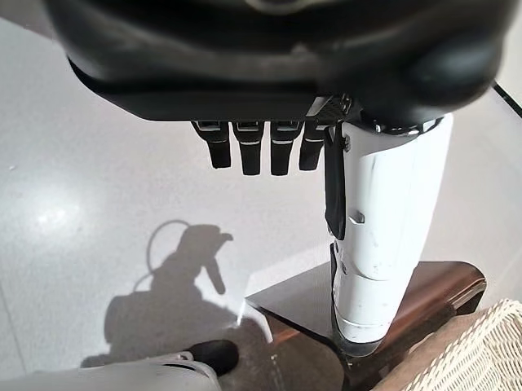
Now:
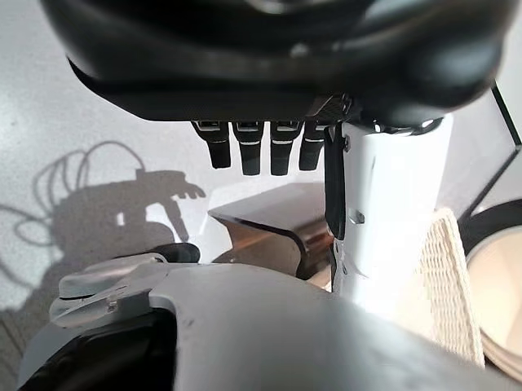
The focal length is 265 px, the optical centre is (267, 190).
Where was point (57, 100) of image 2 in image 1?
[116, 206]
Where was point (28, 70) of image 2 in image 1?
[96, 184]
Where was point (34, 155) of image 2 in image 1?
[93, 255]
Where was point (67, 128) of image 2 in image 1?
[122, 228]
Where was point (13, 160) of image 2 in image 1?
[76, 261]
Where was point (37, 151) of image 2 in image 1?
[95, 251]
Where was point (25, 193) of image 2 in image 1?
[82, 291]
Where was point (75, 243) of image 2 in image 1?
[119, 341]
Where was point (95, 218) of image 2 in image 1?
[139, 313]
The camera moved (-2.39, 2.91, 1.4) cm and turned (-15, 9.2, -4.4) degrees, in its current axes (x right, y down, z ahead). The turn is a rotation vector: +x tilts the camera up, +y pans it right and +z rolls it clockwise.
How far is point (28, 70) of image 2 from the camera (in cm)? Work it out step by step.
Match in image 1: (96, 184)
Lens distortion: small
Without the rotation = (96, 184) rotated by (15, -9.2, 4.4) degrees = (20, 89)
Parallax in y = 89 − 70 = 19 px
Pixels from centre = 89 − 190 = -101 px
Depth = (focal length × move down − pixels from centre × move ahead) / parallax = (265 × 2.91 − (-101) × 1.4) / 19 = (771.15 − (-141.4)) / 19 = 912.55 / 19 = 48.0 cm
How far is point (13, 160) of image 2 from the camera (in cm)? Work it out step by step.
Match in image 1: (76, 261)
Lens distortion: small
Without the rotation = (76, 261) rotated by (15, -9.2, 4.4) degrees = (7, 177)
Parallax in y = 177 − 160 = 17 px
Pixels from centre = 177 − 190 = -13 px
Depth = (focal length × move down − pixels from centre × move ahead) / parallax = (265 × 2.91 − (-13) × 1.4) / 17 = (771.15 − (-18.2)) / 17 = 789.35 / 17 = 46.4 cm
